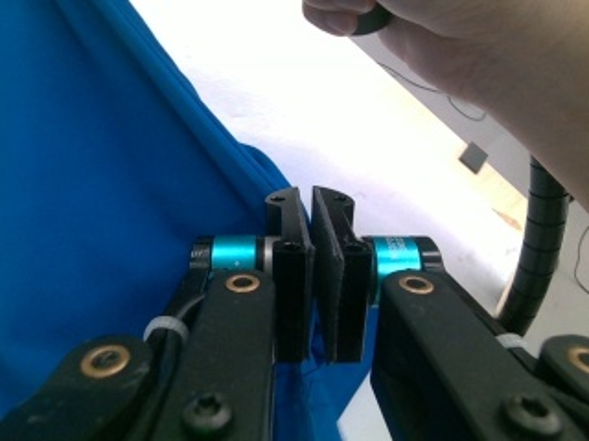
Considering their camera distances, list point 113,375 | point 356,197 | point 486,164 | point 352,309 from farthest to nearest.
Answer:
point 486,164
point 356,197
point 352,309
point 113,375

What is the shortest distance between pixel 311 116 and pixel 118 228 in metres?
0.162

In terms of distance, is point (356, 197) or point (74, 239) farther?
point (356, 197)

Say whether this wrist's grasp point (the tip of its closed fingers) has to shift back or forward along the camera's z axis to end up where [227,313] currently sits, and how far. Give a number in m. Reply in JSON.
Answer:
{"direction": "back", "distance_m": 0.046}

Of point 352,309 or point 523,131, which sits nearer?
point 352,309

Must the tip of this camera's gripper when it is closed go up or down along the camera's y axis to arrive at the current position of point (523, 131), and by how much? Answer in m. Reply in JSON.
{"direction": "up", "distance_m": 0.034}

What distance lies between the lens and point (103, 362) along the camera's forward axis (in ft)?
0.187

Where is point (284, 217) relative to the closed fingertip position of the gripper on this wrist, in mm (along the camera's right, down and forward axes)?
(-6, -3, -12)

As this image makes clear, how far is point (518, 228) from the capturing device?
12.21 inches

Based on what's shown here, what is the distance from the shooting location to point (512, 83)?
142mm

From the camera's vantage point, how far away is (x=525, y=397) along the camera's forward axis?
5.1 centimetres

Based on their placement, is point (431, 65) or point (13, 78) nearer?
point (13, 78)

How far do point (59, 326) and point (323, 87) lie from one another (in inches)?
9.45

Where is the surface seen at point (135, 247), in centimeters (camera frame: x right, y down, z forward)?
(-6.0, 1.0, 14.8)

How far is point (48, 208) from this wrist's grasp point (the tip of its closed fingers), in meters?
0.089

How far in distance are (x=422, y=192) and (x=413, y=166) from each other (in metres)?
0.023

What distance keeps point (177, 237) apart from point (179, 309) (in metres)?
0.086

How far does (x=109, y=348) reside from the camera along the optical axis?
59 millimetres

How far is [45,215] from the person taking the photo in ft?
0.424

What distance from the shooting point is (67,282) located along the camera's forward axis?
12.7 centimetres

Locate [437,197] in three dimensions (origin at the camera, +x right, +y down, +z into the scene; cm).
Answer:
(9.7, -1.6, 27.9)

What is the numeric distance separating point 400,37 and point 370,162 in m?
0.112

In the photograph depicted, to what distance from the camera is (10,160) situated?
12.7 centimetres

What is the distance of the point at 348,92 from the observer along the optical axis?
0.310 metres

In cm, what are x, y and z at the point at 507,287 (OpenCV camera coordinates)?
(12.9, 4.1, 25.0)

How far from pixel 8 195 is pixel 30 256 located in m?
0.022

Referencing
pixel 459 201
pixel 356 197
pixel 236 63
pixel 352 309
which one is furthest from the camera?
pixel 459 201
